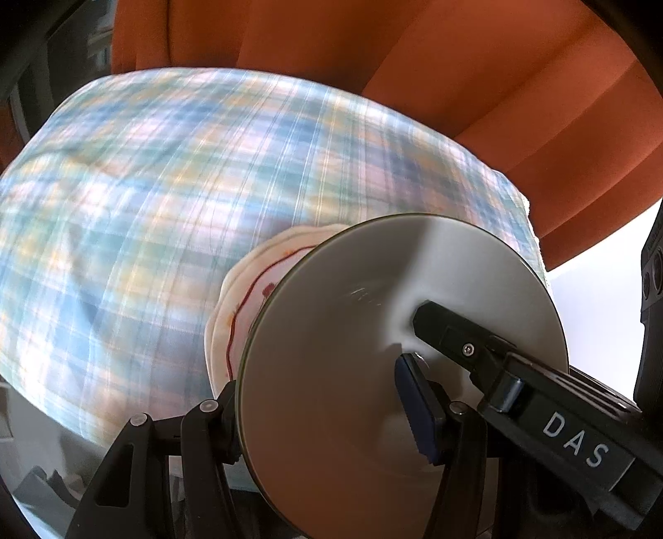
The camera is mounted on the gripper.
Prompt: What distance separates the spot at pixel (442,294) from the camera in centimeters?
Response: 10.6 centimetres, roughly.

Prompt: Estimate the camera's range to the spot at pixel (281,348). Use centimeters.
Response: It's about 8.2 centimetres away.

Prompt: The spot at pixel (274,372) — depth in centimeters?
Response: The camera is 8.0 centimetres from the spot at pixel (274,372).

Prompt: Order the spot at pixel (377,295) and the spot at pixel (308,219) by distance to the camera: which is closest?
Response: the spot at pixel (377,295)

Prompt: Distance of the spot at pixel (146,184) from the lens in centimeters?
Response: Roughly 20.5 centimetres.

